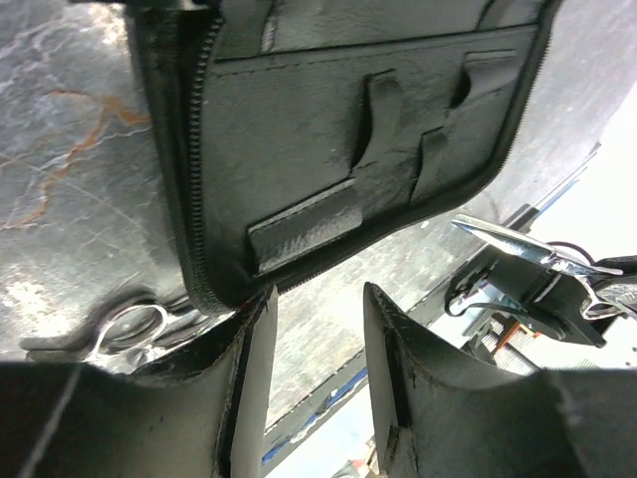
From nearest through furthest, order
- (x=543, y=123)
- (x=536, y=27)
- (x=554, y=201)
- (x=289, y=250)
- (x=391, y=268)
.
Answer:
(x=289, y=250)
(x=536, y=27)
(x=391, y=268)
(x=543, y=123)
(x=554, y=201)

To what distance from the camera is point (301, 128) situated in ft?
0.405

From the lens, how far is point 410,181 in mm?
193

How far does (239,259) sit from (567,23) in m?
0.268

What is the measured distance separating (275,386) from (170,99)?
0.781 feet

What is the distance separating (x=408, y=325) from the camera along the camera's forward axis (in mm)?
99

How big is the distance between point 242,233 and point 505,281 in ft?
1.487

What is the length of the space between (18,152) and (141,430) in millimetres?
77

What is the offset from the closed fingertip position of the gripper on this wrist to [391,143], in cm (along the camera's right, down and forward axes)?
(3.0, -5.9, 1.4)

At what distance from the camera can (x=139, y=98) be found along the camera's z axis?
99 mm

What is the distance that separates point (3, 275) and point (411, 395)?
0.353ft

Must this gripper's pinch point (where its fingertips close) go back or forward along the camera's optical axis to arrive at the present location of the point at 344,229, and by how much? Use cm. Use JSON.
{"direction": "forward", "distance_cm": 2.0}

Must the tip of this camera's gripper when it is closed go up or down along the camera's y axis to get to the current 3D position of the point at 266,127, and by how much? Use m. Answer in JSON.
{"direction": "up", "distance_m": 0.052}

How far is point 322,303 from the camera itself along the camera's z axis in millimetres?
256

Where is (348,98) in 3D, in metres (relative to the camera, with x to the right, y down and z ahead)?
(0.008, -0.047, 0.129)

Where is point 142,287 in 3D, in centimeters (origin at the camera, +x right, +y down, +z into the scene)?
(-6.5, 1.7, 13.9)

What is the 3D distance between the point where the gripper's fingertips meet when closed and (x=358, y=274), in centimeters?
12.1

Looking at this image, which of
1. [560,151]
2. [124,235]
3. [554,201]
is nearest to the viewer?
[124,235]

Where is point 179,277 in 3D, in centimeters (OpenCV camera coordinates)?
(-5.5, 1.4, 14.9)

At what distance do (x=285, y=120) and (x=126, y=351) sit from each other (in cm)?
10.7

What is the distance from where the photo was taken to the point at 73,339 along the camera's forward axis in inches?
5.17

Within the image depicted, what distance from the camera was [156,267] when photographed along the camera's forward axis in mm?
138

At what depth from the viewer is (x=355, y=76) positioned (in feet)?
0.409

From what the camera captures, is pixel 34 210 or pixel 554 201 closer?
pixel 34 210

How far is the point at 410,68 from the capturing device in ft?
0.464

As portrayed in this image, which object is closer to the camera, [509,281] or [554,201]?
[509,281]

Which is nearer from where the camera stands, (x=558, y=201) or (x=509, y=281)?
(x=509, y=281)
